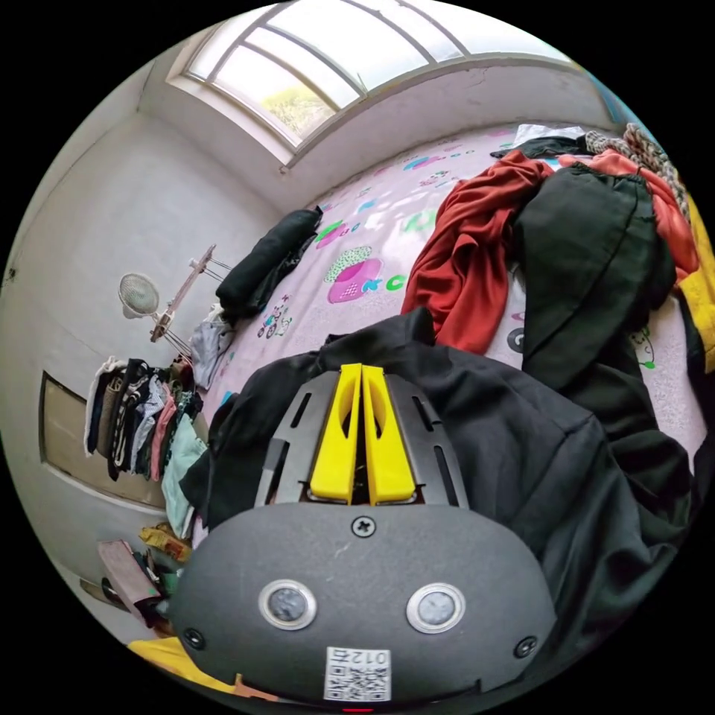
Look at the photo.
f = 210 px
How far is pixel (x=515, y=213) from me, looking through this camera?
20.7 cm.

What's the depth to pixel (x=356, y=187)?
102.4 cm, roughly.

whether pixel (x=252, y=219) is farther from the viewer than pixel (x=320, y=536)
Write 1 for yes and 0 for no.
1

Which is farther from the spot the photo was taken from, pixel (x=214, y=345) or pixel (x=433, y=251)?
My answer is pixel (x=214, y=345).

